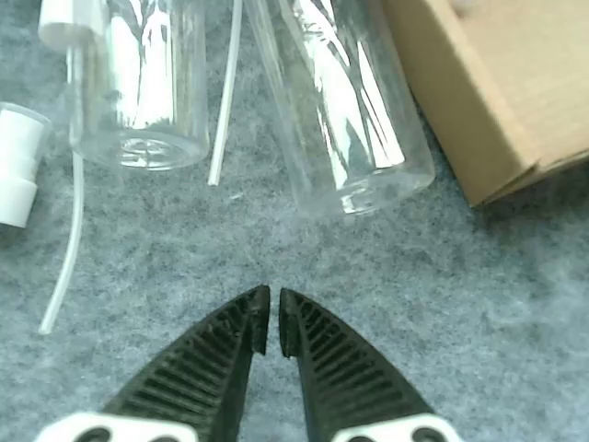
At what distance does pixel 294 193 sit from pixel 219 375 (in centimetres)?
7.6

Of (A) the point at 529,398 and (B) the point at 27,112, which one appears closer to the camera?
(A) the point at 529,398

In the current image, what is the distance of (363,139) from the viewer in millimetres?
116

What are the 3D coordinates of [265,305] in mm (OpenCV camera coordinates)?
(-11, 24, 119)

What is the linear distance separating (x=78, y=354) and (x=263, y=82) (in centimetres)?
11.9

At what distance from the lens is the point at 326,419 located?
0.080m

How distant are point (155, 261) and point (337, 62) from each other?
92mm

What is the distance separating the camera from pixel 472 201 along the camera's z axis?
0.463 ft

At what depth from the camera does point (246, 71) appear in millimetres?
160

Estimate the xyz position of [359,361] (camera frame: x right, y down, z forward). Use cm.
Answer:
(1.3, 3.3, 9.7)

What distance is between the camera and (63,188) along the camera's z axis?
15.7cm

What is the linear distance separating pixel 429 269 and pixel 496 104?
60mm

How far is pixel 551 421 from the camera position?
0.133 m

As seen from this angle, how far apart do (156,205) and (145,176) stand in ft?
0.040

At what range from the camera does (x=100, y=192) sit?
0.156 meters

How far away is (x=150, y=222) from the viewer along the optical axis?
0.153 m

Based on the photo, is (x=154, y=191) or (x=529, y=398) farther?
(x=154, y=191)

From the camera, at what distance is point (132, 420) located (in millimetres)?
73

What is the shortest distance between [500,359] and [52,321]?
15.5cm

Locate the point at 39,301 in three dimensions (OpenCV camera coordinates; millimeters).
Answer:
(-96, 29, 151)
